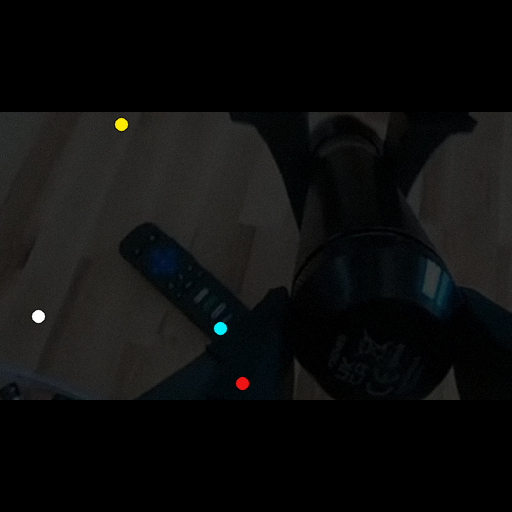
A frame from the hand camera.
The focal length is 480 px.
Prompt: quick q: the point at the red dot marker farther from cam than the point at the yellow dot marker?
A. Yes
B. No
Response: B

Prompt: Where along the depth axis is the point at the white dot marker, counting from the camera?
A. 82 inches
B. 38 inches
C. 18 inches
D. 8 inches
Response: C

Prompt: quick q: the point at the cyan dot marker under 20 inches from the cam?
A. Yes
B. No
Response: A

